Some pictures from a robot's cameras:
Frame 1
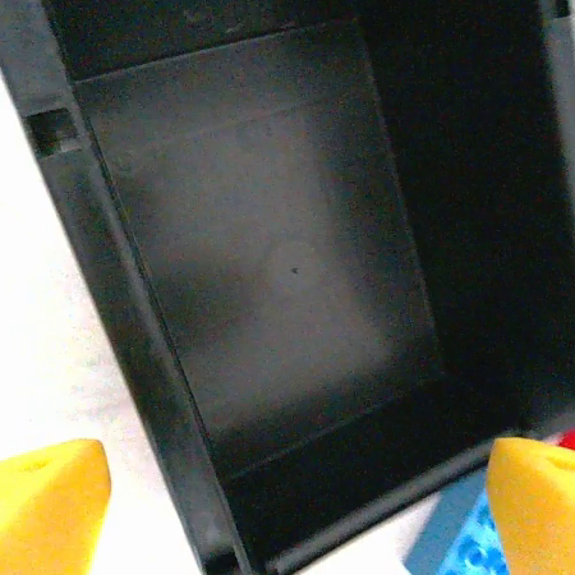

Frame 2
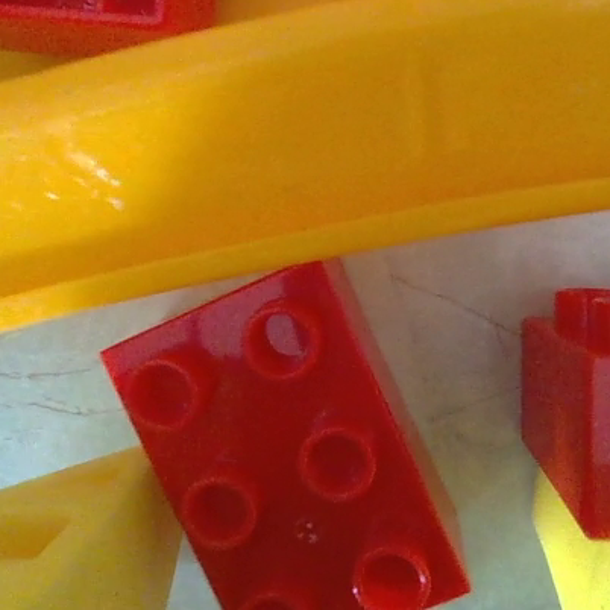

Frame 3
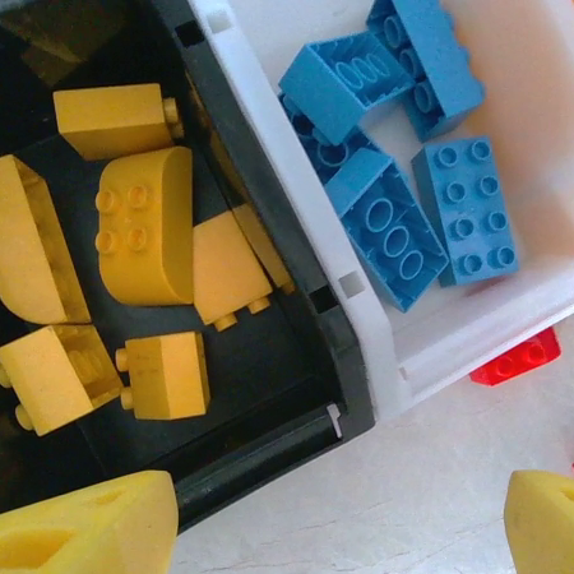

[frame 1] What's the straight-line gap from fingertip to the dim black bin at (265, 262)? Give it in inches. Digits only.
4
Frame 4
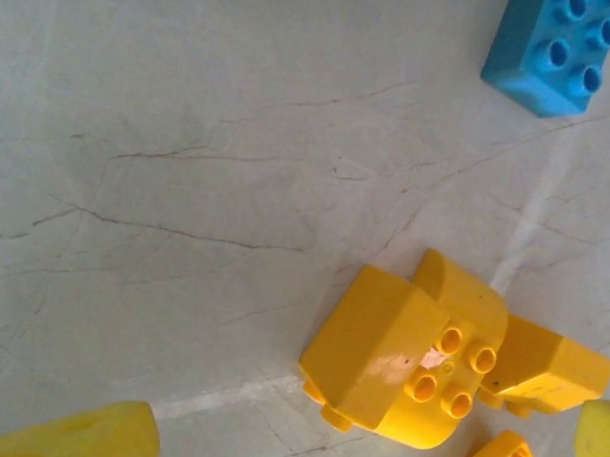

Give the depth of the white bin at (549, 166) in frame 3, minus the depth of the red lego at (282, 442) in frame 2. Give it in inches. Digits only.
5
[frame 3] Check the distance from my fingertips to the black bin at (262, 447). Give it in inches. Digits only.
4
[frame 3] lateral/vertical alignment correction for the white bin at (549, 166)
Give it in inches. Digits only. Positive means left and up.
(-3, 1)
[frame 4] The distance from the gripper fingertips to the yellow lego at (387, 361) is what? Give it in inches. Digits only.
1
